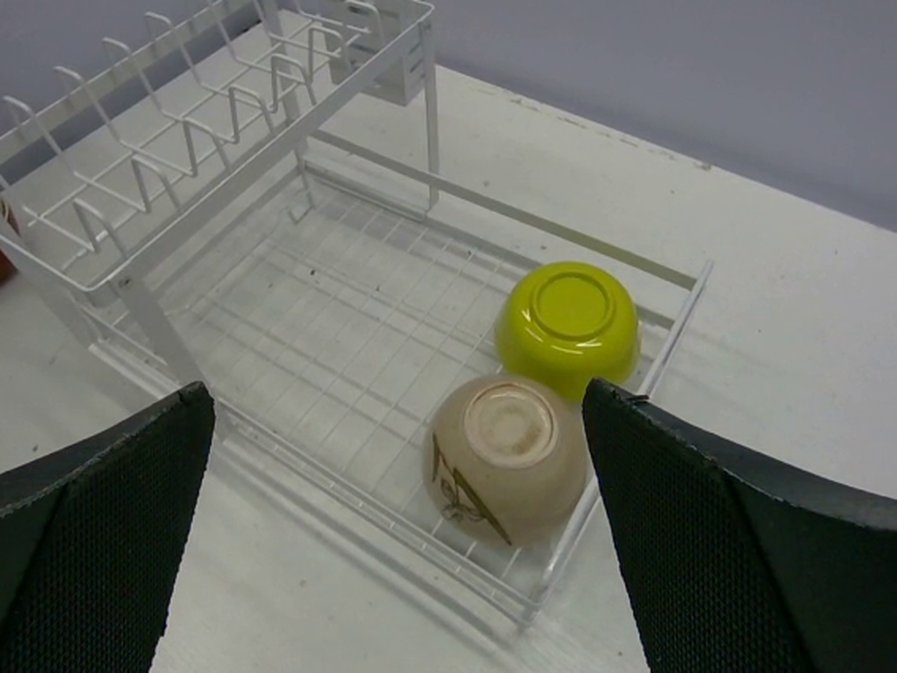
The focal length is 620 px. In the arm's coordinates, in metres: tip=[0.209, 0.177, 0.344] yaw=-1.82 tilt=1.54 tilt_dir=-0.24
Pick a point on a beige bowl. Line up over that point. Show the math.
Beige bowl: at (506, 455)
Where the gripper would land: (440, 636)
Offset right in the picture: about 0.045 m
Offset up in the picture: about 0.081 m
Picture right, in the arm's axes = (cos(yaw), sin(yaw)) = (cos(-1.82), sin(-1.82)) = (-0.247, -0.969)
Picture up, in the arm's axes = (-sin(yaw), cos(yaw)) = (0.969, -0.247)
Move = offset right * picture right + offset up * picture up = 0.045 * (-0.247, -0.969) + 0.081 * (0.969, -0.247) = (0.067, -0.064) m
Target = tip + move = (0.209, 0.177) + (0.067, -0.064) = (0.276, 0.113) m
Distance to move = sqrt(0.067^2 + (-0.064)^2) = 0.093 m
Lined up before moving (within 0.02 m)? 0.093 >= 0.02, so no
